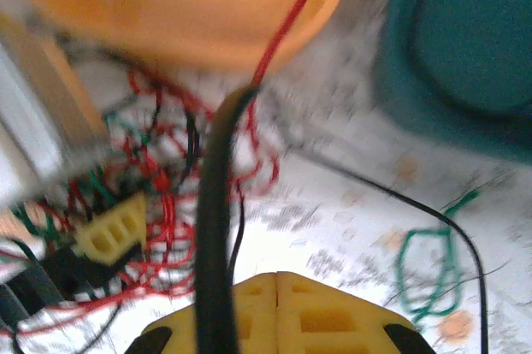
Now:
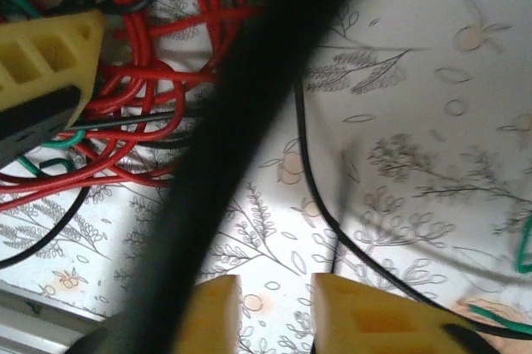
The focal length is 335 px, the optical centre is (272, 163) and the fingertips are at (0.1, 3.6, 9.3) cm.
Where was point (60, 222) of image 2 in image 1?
[104, 328]
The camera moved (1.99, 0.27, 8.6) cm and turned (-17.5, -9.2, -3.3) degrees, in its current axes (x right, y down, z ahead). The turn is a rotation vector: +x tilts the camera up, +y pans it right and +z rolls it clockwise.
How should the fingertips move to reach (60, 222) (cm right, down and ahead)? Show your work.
Same point in image 1: (104, 328)
Lens distortion: small
With the camera's turn undone = (104, 328) rotated by (17.5, 9.2, 3.3) degrees = (173, 201)
Disparity in x = 173 - 60 = 113 px
Pixels from centre = 173 - 272 = -99 px
Depth = (focal length * move right - pixels from centre * move ahead) / disparity = (335 * 1.99 - (-99) * 8.6) / 113 = (666.65 - (-851.4)) / 113 = 1518.05 / 113 = 13.4 cm
Right of the camera ≈ -8.6 cm
Down from the camera ≈ 2.4 cm
Offset = (right, down, depth) - fingertips = (-8.6, 2.4, 13.4) - (0.1, 3.6, 9.3) = (-8.7, -1.2, 4.1) cm
Between the fingers? no
